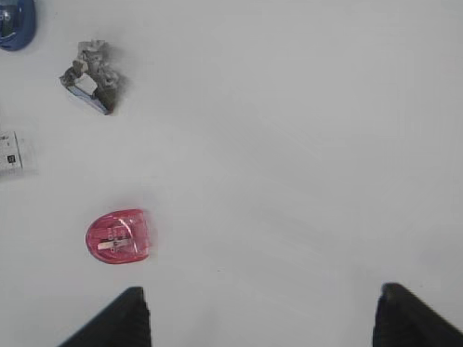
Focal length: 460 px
Q1. If this photo were printed mirror-reversed across a two-page spread, which page would the pink sharpener seen at (x=120, y=237) be on, right or left?
A1. right

Q2. If this photo were rotated 90 degrees counterclockwise, would the pink sharpener seen at (x=120, y=237) be above or below the blue sharpener seen at (x=4, y=20)?
A2. above

Q3. The blue sharpener seen at (x=4, y=20) should sit in the middle of the final image. Trimming is not allowed, only adding canvas: which side, right or left?
A3. left

